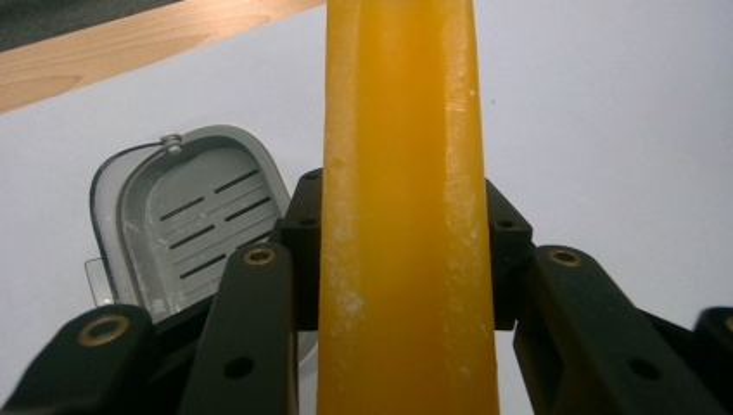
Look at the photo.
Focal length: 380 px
what is distance of point 185,161 to the camera
Tell me briefly.
Point 185,161 has a depth from the camera of 0.196 meters.
Does the camera see point 514,178 at a greater distance than point 498,253? Yes or no?
yes
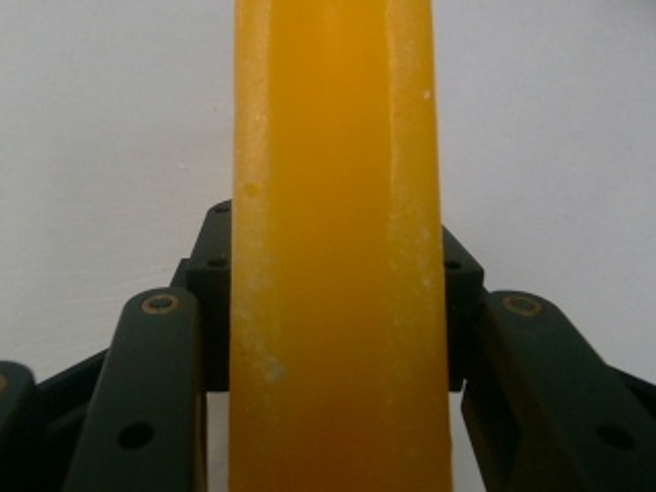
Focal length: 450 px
what is distance of point 572,154 to the camera
Tell me briefly.
Point 572,154 has a depth from the camera of 0.154 meters.
Does the camera see point 121,105 at a greater distance than point 351,115? Yes or no?
yes
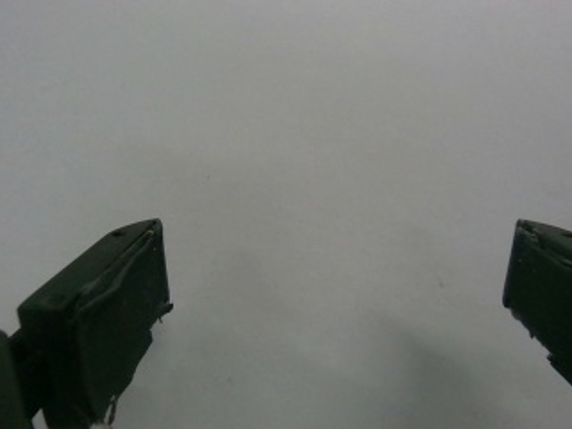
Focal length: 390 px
what is distance of point 59,397 to the camera
Tell me briefly.
Point 59,397 has a depth from the camera of 0.063 meters.
Does the camera see point 304,93 at a greater distance than point 8,192? Yes or no?
yes
